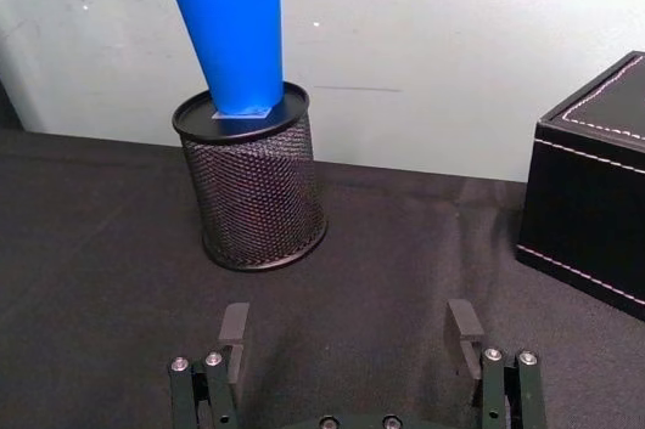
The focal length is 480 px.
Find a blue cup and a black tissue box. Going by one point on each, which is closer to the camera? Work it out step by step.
Blue cup: pixel (235, 33), depth ≈ 25.8 cm
Black tissue box: pixel (621, 190), depth ≈ 22.3 cm
Depths: 22.3 < 25.8
Closer: black tissue box
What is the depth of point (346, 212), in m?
0.35
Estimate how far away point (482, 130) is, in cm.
62.4
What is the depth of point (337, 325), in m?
0.27
